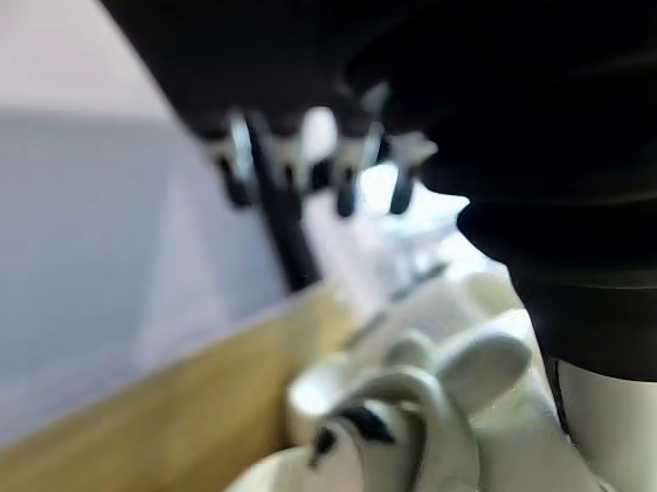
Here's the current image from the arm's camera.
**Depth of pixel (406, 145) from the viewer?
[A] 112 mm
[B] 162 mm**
B

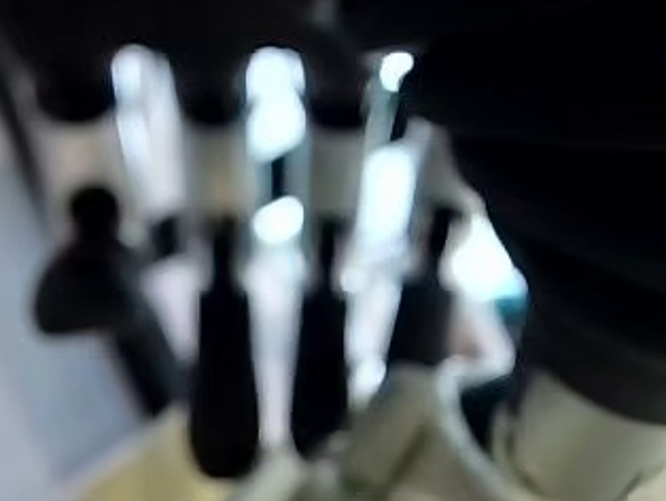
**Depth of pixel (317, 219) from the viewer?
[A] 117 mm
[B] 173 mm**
B

